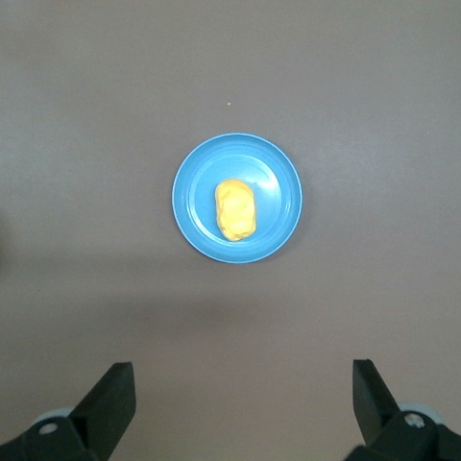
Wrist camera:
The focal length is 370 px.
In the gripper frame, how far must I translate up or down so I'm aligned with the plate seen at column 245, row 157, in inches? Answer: up 4.9
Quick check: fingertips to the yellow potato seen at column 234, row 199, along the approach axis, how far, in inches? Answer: 15.1
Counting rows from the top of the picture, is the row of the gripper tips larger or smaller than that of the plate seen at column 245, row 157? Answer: larger
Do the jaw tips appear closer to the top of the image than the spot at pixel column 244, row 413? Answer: yes
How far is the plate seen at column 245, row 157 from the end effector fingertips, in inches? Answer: 17.6
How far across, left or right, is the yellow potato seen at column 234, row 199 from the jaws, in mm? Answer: left 34
